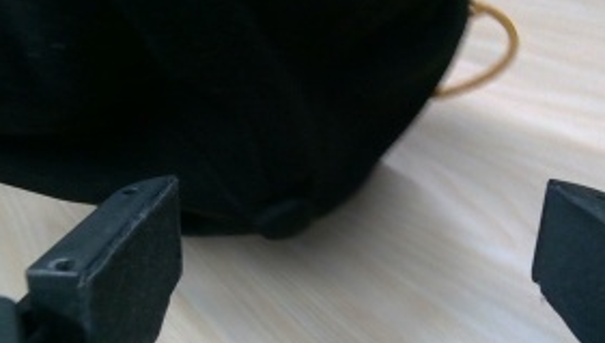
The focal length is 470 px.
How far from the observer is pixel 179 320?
237mm

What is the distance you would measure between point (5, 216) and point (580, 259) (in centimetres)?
34.8

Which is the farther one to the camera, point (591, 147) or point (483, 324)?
point (591, 147)

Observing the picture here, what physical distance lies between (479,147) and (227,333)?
0.17 metres

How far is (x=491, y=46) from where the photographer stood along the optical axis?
344 millimetres

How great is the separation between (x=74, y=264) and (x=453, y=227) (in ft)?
0.68

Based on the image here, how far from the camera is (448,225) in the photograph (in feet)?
0.80

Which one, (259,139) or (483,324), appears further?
(483,324)

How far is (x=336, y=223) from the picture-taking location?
25.9 centimetres

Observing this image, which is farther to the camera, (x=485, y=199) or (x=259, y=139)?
(x=485, y=199)

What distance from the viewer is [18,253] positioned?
294 millimetres

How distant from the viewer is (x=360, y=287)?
0.748ft

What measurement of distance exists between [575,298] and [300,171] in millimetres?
105

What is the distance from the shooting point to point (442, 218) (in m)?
0.25

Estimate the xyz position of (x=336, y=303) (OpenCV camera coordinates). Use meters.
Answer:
(0.017, 0.063, 0.225)

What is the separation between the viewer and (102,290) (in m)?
0.07

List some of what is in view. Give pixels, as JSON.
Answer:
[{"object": "wire stand", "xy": [494, 46]}, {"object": "cap", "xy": [179, 37]}]

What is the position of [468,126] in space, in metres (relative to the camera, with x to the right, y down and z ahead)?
(0.104, -0.028, 0.292)
